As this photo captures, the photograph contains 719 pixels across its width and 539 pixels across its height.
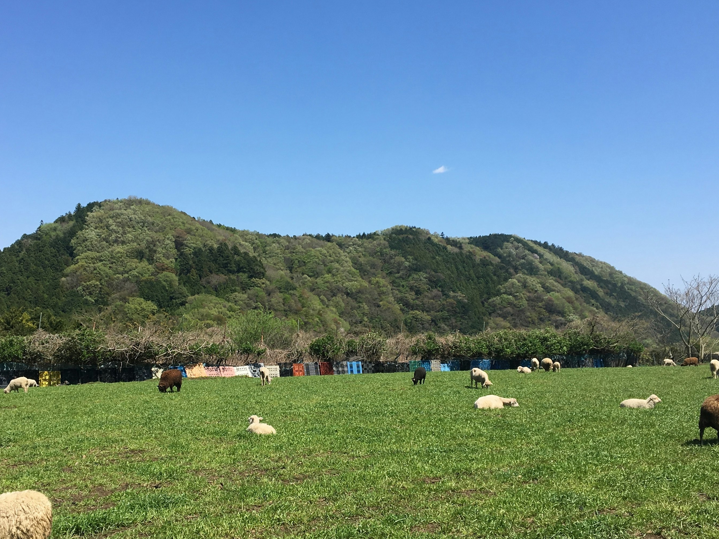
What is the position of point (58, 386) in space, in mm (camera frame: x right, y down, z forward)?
(-20103, 7913, 36633)

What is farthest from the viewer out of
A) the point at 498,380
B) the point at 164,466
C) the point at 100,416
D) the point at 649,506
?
the point at 498,380

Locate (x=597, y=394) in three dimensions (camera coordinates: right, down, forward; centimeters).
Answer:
(913, 492, 2296)

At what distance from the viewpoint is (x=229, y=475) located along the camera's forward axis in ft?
33.0

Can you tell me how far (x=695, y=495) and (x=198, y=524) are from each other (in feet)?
22.4

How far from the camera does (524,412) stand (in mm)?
17402

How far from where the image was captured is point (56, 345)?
143ft

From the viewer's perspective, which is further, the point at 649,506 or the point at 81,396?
the point at 81,396

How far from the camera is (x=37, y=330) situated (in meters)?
57.7

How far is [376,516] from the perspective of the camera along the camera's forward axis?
7.59 metres

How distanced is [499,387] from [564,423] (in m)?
13.1

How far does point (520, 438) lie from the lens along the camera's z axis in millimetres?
13018

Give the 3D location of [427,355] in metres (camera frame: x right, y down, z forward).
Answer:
(7.75, 10.31, 67.94)

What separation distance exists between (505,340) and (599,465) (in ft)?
188

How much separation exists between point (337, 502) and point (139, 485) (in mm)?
3716

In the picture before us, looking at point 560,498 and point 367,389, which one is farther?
point 367,389

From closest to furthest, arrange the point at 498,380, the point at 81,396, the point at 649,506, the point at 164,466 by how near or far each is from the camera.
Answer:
the point at 649,506 → the point at 164,466 → the point at 81,396 → the point at 498,380

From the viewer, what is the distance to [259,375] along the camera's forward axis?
52.3m

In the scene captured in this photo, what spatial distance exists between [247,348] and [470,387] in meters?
35.8

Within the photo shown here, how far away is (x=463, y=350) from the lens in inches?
2665

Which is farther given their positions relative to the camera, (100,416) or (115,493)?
(100,416)

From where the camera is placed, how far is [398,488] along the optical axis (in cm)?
899

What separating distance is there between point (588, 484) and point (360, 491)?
3.48m
